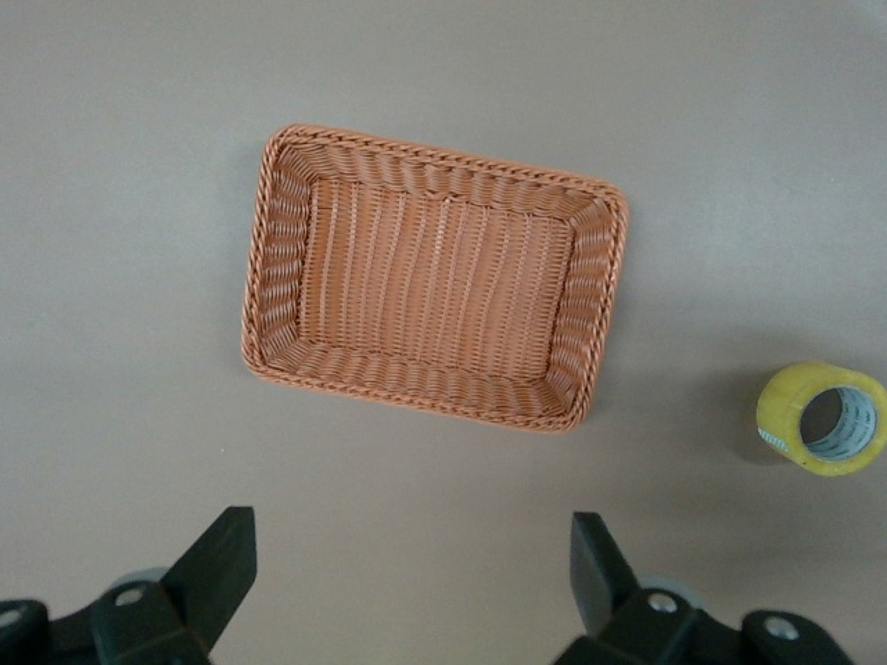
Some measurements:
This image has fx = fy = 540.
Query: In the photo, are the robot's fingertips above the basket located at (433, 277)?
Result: no
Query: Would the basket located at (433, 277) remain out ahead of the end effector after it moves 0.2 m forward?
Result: yes
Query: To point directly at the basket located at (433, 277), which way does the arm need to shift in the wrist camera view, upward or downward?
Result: up
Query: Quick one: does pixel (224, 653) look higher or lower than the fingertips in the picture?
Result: lower
